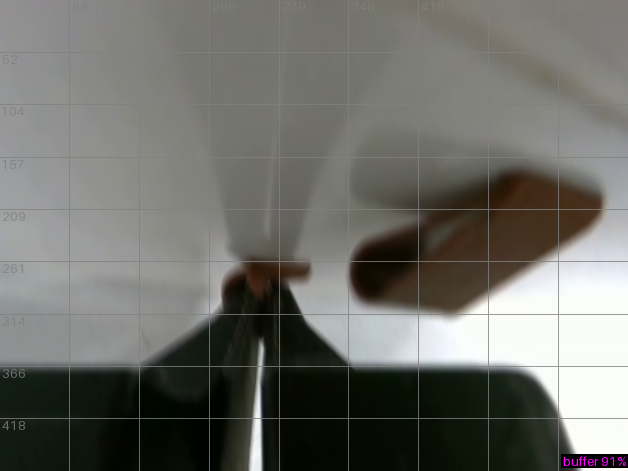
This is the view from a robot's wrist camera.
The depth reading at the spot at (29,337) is 14 cm.
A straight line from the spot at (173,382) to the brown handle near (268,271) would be 8 cm long.
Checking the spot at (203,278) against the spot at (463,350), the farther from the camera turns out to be the spot at (463,350).
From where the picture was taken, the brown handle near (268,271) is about 15 cm away.
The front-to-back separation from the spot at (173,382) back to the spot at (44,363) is 7 cm.
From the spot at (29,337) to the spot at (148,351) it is 4 cm.
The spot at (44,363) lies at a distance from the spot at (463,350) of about 19 cm.
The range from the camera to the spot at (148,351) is 16 cm.
